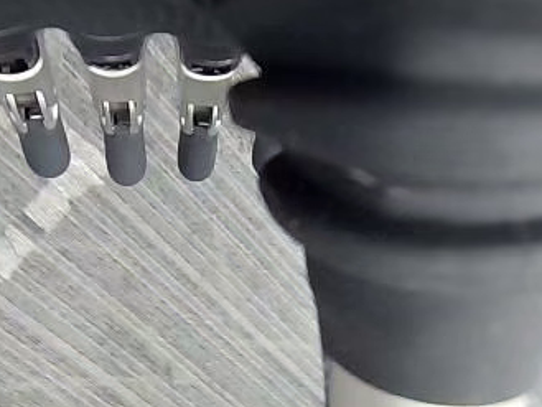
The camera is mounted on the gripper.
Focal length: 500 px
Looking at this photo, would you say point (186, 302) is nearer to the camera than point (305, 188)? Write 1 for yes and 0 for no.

0

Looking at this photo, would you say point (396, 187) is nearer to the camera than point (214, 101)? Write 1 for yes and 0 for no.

1

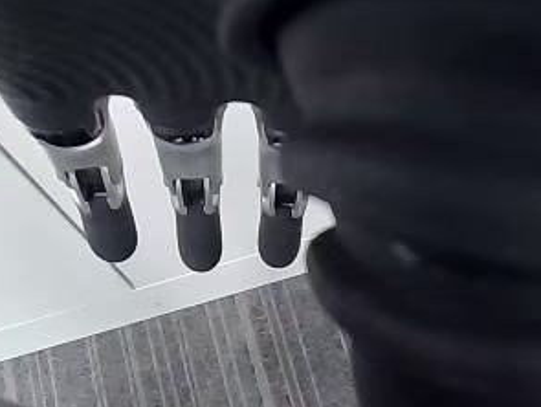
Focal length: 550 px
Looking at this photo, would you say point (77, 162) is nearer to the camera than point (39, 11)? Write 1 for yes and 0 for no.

0

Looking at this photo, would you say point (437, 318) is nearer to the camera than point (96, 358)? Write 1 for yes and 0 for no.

1

